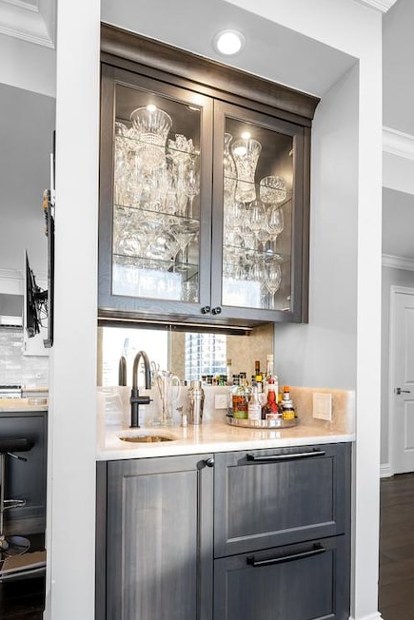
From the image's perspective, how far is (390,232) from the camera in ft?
14.1

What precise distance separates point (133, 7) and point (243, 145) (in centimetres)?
71

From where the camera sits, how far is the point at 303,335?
224 cm

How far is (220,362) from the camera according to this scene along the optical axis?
97.5 inches

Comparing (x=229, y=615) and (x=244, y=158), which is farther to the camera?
(x=244, y=158)

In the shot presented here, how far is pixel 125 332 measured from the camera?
88.4 inches

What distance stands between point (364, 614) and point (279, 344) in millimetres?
1328

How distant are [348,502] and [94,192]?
5.27ft

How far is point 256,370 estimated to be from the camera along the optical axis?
2260mm

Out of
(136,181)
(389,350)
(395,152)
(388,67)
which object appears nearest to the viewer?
(136,181)

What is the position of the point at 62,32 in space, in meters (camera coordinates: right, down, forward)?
(-0.46, -0.88, 1.51)

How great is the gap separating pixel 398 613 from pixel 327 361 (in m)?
1.29

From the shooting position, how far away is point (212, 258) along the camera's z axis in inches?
78.8

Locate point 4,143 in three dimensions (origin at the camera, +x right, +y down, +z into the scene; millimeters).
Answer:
(-1314, -1066, 2982)

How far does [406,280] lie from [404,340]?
70 centimetres

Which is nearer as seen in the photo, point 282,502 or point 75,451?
point 75,451

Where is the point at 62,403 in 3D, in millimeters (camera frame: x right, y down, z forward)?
(-449, 294, 1341)

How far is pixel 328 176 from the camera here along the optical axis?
2.16m

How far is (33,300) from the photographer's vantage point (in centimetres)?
218

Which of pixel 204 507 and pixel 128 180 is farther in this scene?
pixel 128 180

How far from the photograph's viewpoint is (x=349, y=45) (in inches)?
79.4

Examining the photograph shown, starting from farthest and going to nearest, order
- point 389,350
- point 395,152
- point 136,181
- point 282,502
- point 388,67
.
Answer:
1. point 389,350
2. point 395,152
3. point 388,67
4. point 136,181
5. point 282,502

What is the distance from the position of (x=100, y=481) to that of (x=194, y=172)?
1.38 metres
